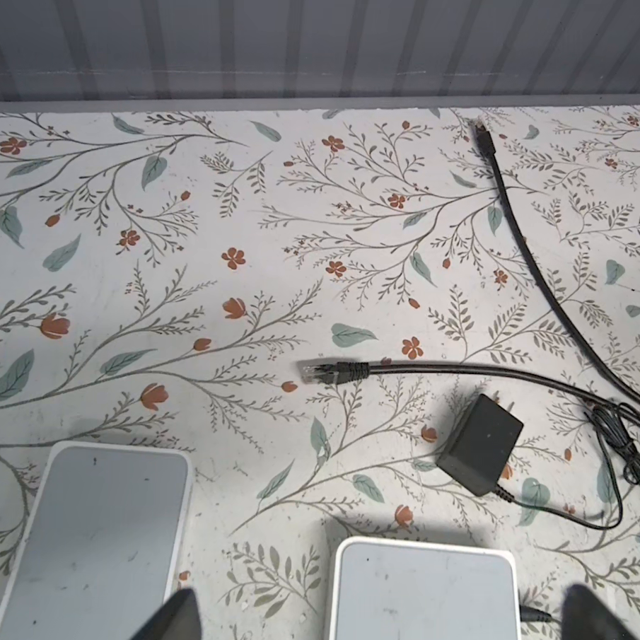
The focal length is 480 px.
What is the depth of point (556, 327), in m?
0.387
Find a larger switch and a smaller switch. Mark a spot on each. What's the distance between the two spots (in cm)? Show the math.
Larger switch: pixel (99, 565), depth ≈ 22.6 cm
Smaller switch: pixel (426, 619), depth ≈ 25.0 cm
Difference across the image ≈ 16.1 cm
Depth difference = 25.0 − 22.6 = 2.4 cm
Straight-line distance = √(difference across the image² + depth difference²) = √(16.1² + 2.4²) = 16.3 cm
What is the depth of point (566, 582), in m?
0.298
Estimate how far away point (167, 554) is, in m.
0.234
